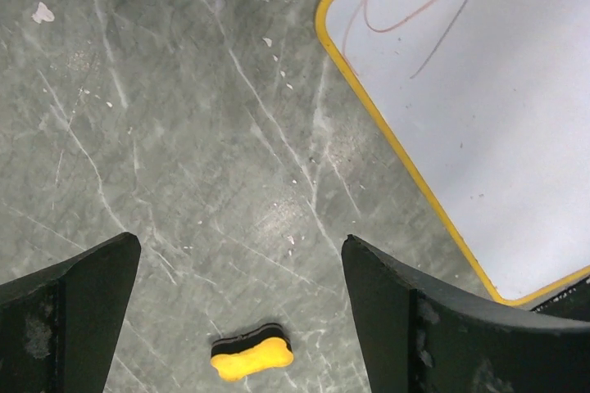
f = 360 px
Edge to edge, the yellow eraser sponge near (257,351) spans 35 millimetres.
